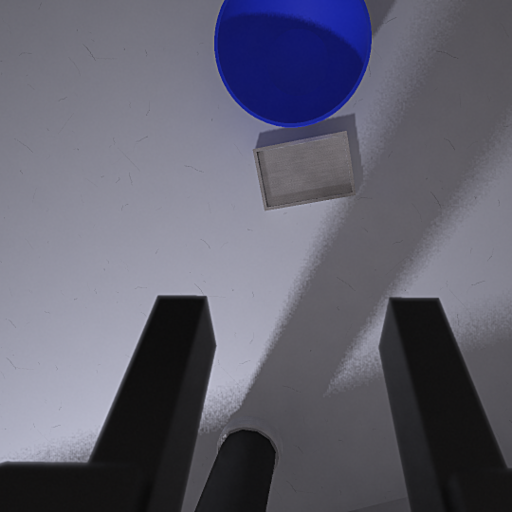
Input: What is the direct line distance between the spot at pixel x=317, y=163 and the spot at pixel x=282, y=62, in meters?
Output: Approximately 0.118 m.
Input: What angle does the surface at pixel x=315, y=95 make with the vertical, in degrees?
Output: Approximately 52°.
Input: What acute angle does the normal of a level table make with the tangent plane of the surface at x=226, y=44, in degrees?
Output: Approximately 15°.
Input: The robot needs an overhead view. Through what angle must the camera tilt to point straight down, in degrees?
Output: Approximately 17°.
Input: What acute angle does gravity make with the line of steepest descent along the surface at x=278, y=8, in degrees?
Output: Approximately 43°.
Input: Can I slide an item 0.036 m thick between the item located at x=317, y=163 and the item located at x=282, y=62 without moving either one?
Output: No.
